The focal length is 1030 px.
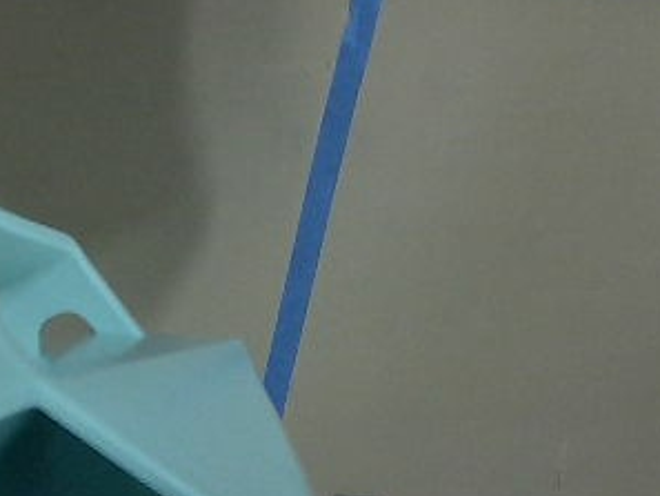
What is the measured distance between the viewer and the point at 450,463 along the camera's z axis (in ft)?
1.28

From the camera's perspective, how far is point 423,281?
1.130 feet

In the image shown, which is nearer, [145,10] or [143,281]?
[145,10]

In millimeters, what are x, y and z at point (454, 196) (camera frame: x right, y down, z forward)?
(40, -17, 335)

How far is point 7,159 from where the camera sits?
25.6cm

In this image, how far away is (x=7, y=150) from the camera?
10.05 inches

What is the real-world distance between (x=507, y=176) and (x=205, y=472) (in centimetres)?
21.6

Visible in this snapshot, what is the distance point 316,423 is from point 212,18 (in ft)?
0.48

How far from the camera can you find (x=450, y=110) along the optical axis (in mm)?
319

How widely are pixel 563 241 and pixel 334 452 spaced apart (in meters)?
0.11

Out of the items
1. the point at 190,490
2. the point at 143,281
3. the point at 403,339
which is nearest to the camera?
the point at 190,490

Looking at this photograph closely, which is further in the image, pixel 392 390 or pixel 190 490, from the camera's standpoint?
pixel 392 390

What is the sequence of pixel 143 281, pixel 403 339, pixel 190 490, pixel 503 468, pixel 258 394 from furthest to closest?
pixel 503 468 → pixel 403 339 → pixel 143 281 → pixel 258 394 → pixel 190 490

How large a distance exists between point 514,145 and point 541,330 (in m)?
0.08

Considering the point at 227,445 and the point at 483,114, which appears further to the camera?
the point at 483,114

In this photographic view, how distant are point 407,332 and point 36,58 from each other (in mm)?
160

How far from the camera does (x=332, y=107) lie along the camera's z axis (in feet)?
0.98

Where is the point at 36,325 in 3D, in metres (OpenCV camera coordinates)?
(-0.065, 0.017, 0.225)

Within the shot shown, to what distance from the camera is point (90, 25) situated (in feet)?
0.83

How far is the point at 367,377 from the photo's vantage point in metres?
0.35

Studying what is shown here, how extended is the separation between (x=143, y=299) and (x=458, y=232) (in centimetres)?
10.9

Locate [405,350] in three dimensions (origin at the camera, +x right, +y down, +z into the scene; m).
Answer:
(0.025, 0.034, 0.354)

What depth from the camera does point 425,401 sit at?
0.37 m
